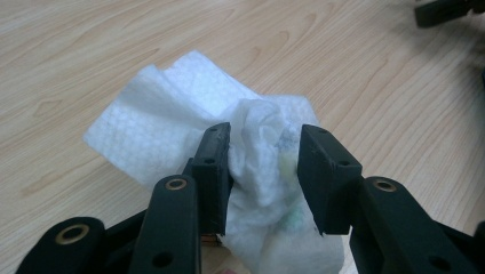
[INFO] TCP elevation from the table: 6.2 centimeters
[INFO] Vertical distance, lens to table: 16.2 centimeters
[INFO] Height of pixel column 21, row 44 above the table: 0.0 centimeters
